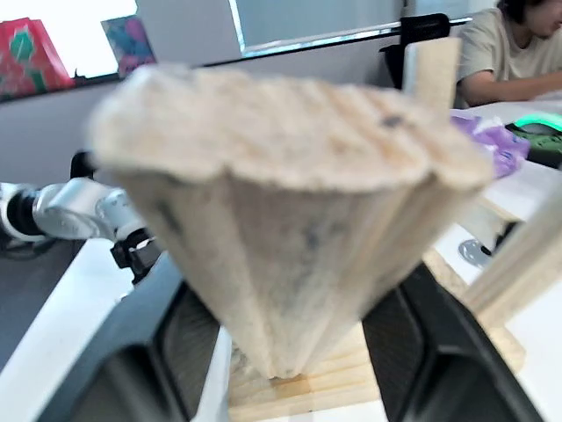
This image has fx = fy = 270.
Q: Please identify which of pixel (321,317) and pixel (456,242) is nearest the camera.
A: Pixel (321,317)
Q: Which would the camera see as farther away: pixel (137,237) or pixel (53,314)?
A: Pixel (53,314)
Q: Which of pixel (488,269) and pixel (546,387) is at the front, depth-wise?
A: Pixel (488,269)
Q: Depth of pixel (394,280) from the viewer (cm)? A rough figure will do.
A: 6 cm
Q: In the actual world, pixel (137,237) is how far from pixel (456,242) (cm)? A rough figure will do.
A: 38 cm
